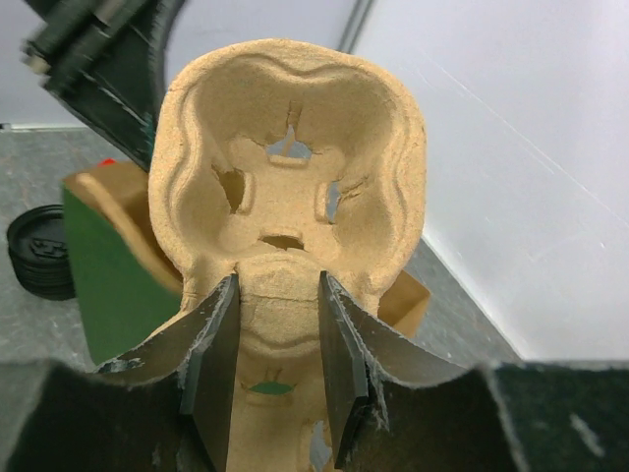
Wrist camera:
estimated depth of the surface at x=314, y=194 (m) ... 0.203
the surface at x=622, y=393 range from camera (m) ... 0.034
measured distance the surface at x=538, y=254 to the surface at x=622, y=393 (m) ... 0.700
viewer distance to the surface at x=311, y=22 (m) ... 0.838
the surface at x=178, y=427 depth (m) ... 0.062
distance to the surface at x=538, y=254 minus distance to the surface at x=278, y=435 (m) ... 0.496
the surface at x=430, y=377 depth (m) ... 0.068
